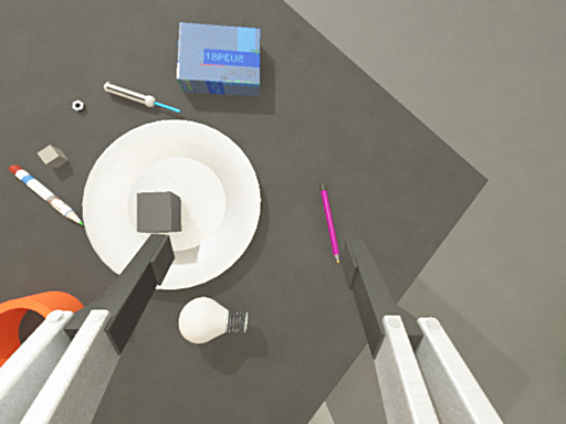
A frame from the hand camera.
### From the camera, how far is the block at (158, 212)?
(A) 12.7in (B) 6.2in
A

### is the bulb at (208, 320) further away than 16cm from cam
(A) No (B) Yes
B

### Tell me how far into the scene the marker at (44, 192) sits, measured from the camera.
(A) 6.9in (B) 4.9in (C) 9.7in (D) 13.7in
D

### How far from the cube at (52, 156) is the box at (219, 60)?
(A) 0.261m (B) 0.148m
A

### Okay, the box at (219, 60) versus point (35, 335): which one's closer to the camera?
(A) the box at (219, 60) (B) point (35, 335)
B

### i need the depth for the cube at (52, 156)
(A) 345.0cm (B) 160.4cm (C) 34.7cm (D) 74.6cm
C

